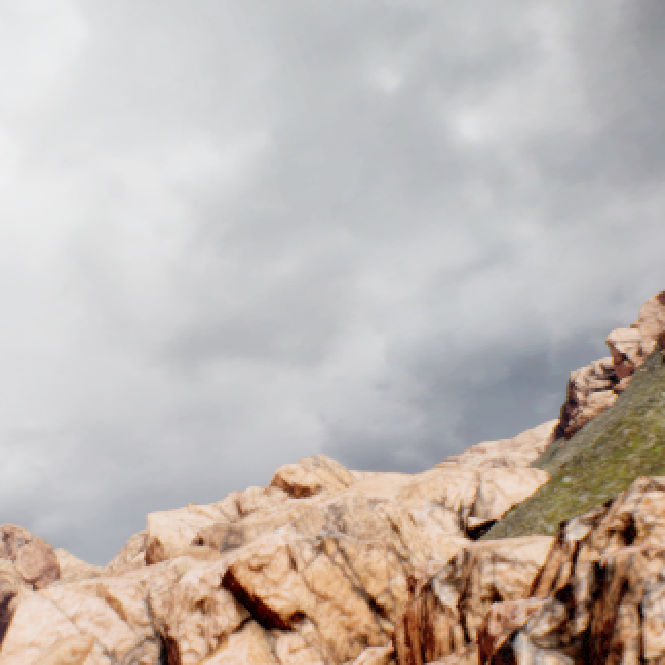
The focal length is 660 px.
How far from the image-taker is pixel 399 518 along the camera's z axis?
2848 inches

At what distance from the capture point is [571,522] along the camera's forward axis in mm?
35561

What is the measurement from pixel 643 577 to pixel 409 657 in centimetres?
3669

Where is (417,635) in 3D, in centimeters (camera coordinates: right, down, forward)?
(594, 2248, 4763)

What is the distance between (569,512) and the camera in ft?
224

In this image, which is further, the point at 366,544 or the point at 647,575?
the point at 366,544

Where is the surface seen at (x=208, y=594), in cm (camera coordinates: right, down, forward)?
(-1298, 2714, 6455)

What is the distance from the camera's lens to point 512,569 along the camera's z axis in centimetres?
4376

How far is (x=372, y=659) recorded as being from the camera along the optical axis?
5470 cm

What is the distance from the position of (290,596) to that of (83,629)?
24.6m

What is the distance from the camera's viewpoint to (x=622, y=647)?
15.8 m

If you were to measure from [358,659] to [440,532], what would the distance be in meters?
23.0

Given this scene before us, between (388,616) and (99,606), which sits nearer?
(388,616)

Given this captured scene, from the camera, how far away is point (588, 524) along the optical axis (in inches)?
1379

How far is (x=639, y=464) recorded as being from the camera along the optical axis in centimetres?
7157

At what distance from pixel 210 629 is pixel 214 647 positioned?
1.85 meters

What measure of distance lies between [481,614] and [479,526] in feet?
126

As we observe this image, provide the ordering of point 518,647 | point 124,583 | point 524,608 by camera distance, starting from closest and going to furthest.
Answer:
point 518,647
point 524,608
point 124,583

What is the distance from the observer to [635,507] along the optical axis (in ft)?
100

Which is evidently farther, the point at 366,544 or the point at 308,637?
the point at 366,544

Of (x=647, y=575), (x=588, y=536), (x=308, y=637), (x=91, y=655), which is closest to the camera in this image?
(x=647, y=575)

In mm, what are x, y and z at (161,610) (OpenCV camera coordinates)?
(-18997, 30781, 68365)

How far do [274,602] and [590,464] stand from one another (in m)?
39.6
